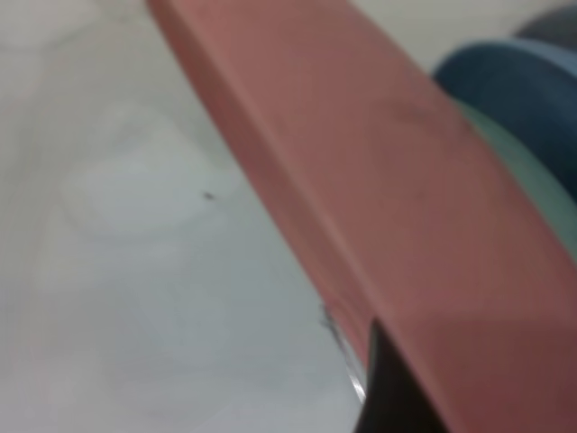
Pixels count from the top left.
what is distance between the surface at (272, 302) and the surface at (91, 37)
Tell me briefly.
Approximately 278 millimetres.
How far from the camera would you say the surface at (190, 250) is? Answer in a sentence.
The camera is 372 millimetres from the surface at (190, 250).
What's the depth to the surface at (91, 37)? Answer in a sentence.
It's roughly 460 millimetres from the lens.
How far does the surface at (167, 105) lie from the point of view of this shot? Tell me briefly.
422 millimetres, roughly.
Which is the closer of the two, the surface at (120, 409) or the surface at (198, 110)? Answer in a sentence.
That would be the surface at (120, 409).
Are the camera and the surface at (272, 302) separated by more than 900 millimetres? Reply YES or NO.
NO
Can you measure the surface at (190, 250) to the surface at (167, 105)? Tell me briefly.
Roughly 122 millimetres.
